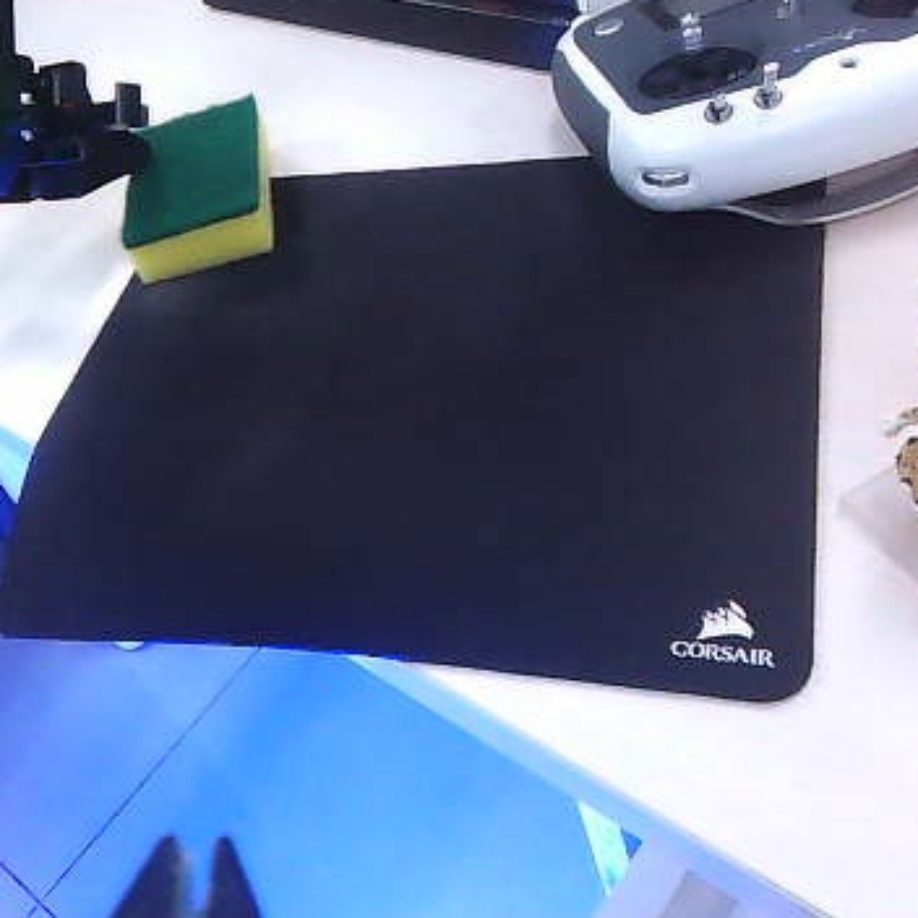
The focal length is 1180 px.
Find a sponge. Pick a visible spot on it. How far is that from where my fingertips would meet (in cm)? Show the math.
Where the fingertips would meet: pixel (193, 856), depth ~ 9.6 cm
Sponge: pixel (202, 191), depth ~ 57.4 cm
Forward = object depth - fingertip depth = 57.4 - 9.6 = 47.8 cm
Right of the fingertips ~ -4.1 cm
Down from the fingertips ~ -13.6 cm
Total distance = sqrt(forward**2 + right**2 + down**2) = sqrt(47.8**2 + (-4.1)**2 + (-13.6)**2) = 49.9 cm
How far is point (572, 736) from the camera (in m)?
0.363
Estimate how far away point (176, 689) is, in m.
1.352
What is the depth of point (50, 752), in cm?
133.7
